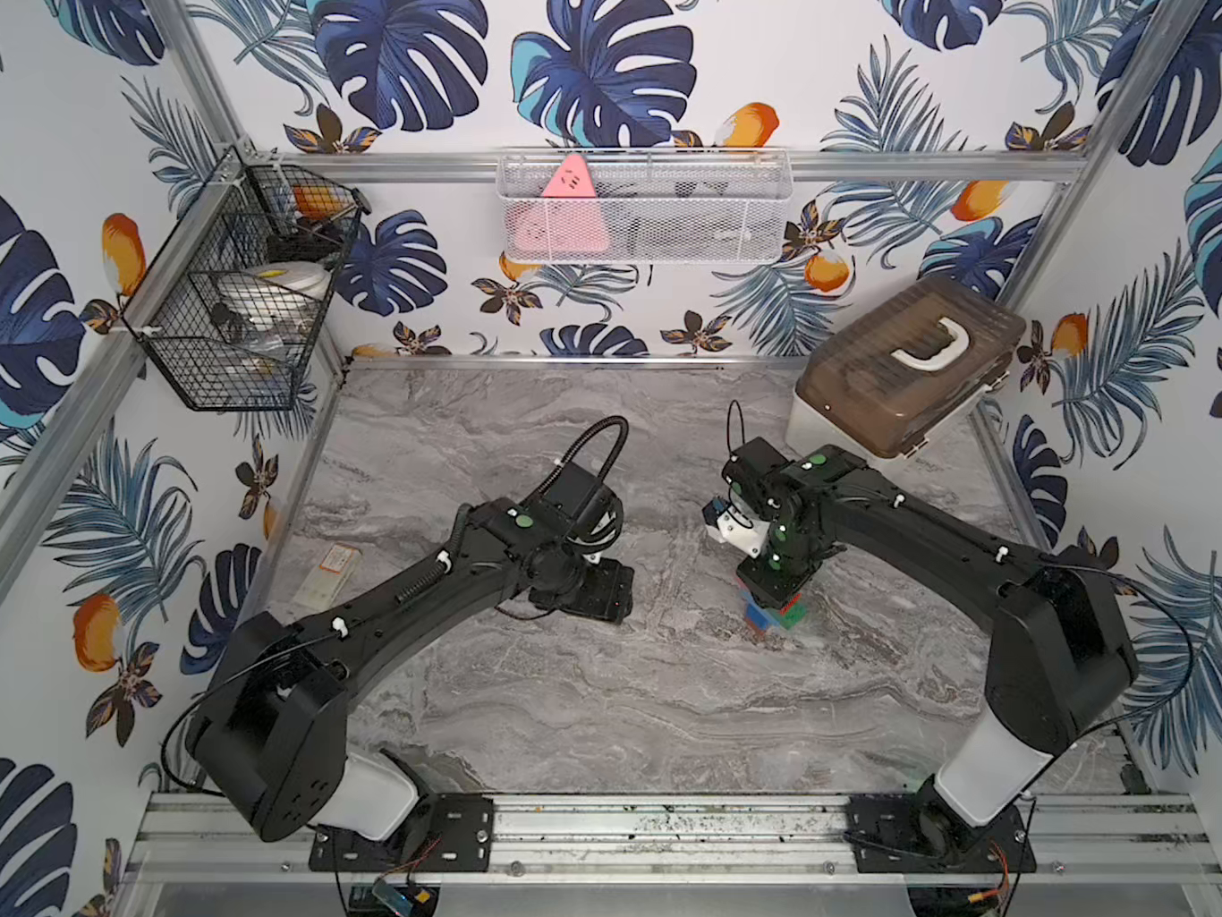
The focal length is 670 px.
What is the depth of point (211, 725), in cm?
45.3
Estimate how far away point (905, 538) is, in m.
0.553
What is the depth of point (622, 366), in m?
1.285
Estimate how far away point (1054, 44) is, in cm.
84.3
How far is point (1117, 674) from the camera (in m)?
0.486
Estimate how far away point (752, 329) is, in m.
1.233
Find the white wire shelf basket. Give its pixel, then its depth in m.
(662, 204), 1.035 m
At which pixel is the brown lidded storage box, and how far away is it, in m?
(904, 374), 0.927 m
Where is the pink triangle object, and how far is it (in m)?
(558, 221), 0.899 m
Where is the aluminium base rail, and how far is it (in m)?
(800, 839), 0.773 m
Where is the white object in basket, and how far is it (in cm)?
(278, 298), 81.7 cm
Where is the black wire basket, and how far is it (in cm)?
(231, 315), 84.0 cm
